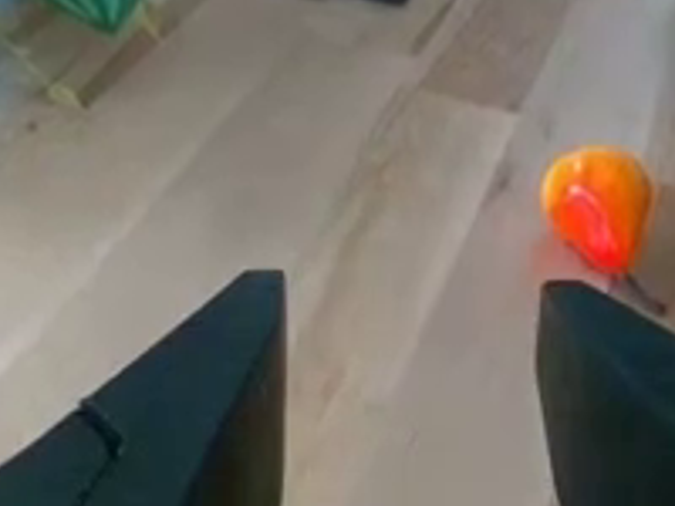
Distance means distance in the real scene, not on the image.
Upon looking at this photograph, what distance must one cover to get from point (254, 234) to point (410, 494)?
0.10m

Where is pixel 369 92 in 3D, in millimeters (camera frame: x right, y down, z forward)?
(11, -58, 391)

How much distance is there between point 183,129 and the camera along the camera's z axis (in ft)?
1.19

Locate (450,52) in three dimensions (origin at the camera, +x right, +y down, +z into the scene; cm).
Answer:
(4.3, -7.8, 42.0)

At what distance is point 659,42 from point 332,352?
0.23m

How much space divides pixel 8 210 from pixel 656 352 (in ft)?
0.88

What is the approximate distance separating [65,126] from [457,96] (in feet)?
0.46

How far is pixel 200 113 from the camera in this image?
0.37 m

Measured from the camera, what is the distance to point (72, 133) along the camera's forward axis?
357mm

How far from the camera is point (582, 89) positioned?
0.41 metres

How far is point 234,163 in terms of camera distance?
35.1 cm

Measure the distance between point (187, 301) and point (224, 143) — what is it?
0.08 m

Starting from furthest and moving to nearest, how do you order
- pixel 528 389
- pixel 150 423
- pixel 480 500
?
pixel 528 389, pixel 480 500, pixel 150 423

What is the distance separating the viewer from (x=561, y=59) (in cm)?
42.2

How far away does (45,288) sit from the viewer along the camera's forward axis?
301mm

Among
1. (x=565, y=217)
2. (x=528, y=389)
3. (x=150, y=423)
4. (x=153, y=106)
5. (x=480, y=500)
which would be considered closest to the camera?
(x=150, y=423)

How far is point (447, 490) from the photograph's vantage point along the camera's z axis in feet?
0.85

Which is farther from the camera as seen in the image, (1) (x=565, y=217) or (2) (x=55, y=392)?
(1) (x=565, y=217)

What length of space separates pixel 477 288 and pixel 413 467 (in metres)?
0.07

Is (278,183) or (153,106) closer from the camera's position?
(278,183)

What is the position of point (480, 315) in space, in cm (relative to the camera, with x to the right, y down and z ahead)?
(3.9, 1.7, 30.7)

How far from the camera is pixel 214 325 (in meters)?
0.09
